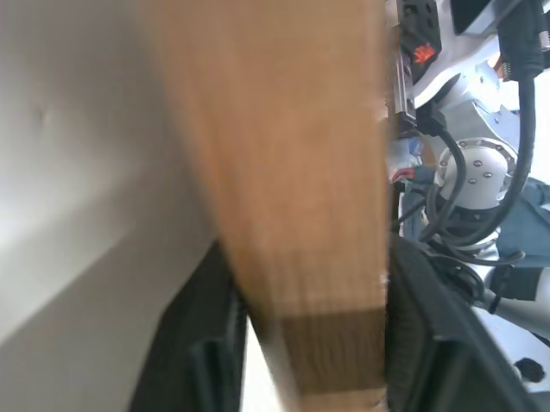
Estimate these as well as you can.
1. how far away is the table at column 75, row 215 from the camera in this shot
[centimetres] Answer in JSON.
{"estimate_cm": 7.8}
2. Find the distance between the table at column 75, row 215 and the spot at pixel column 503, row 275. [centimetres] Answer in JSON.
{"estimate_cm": 33.8}
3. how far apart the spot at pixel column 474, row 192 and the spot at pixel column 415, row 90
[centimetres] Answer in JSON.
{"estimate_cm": 10.3}
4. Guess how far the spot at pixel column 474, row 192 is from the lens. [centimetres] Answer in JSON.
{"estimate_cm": 25.1}
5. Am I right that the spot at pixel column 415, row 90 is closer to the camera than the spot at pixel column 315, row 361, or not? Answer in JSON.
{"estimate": false}
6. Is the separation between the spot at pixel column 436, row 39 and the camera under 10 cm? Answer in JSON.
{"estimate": false}
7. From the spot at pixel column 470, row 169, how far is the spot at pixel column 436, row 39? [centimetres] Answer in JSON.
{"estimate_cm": 10.8}
